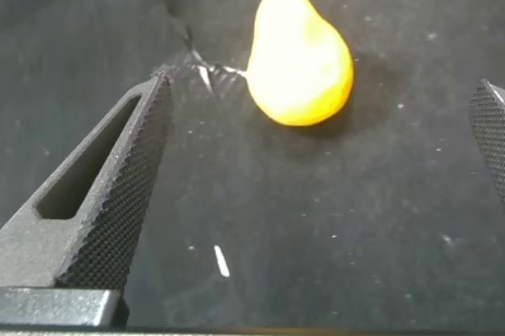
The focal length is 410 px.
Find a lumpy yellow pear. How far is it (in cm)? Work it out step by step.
Location: (300, 62)
Edge pixels: (291, 124), (311, 6)
Apparent span = sqrt((311 - 291)**2 + (124 - 6)**2) = 120 px
Physical span ~ 7.4 cm
Depth = focal length * physical span / apparent span = 410 * 7.4 / 120 = 25.3 cm
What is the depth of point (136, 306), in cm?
25.7
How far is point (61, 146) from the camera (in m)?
0.340
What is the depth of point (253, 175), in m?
0.279
